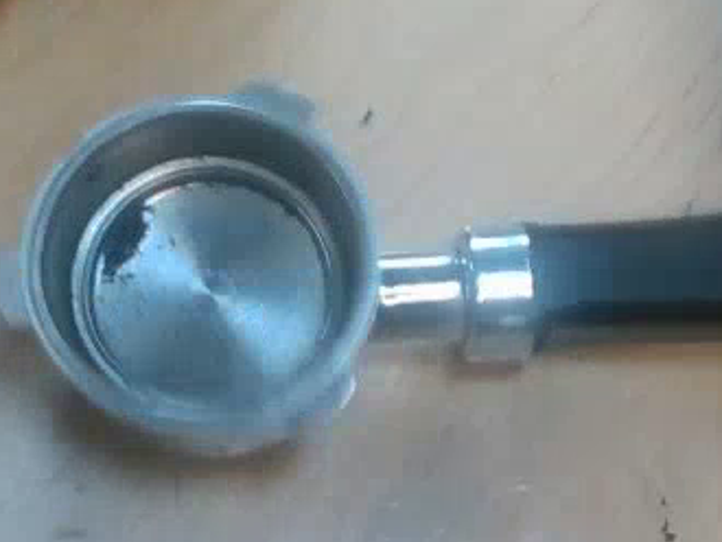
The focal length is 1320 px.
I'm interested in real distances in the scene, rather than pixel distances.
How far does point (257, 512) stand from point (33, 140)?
0.295 feet

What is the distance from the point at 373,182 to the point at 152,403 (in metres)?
0.081

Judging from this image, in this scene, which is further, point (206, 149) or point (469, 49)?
point (469, 49)

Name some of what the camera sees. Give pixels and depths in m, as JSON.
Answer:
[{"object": "holder", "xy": [206, 274], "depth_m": 0.238}, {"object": "counter", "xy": [574, 55], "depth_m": 0.296}]

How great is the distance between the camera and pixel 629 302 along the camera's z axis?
0.249 metres

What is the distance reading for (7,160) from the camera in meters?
0.269

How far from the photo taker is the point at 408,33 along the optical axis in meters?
0.294

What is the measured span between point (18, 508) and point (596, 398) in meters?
0.112

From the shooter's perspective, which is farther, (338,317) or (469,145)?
(469,145)

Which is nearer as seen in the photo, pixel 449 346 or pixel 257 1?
pixel 449 346

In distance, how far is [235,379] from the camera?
9.12 inches

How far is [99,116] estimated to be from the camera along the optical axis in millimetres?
276

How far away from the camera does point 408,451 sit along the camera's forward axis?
0.252 m

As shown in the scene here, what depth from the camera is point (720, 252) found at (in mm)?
252

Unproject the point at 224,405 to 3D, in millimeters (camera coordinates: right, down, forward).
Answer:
(-23, 23, 221)

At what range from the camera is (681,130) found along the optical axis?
0.291 metres

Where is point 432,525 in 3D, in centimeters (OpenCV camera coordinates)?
(1.3, 4.8, 24.6)
